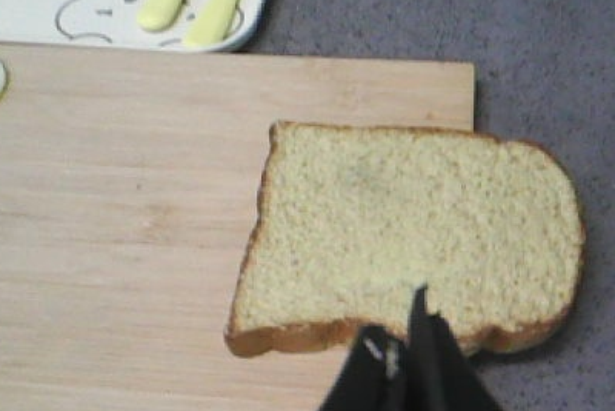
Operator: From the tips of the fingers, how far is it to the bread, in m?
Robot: 0.210
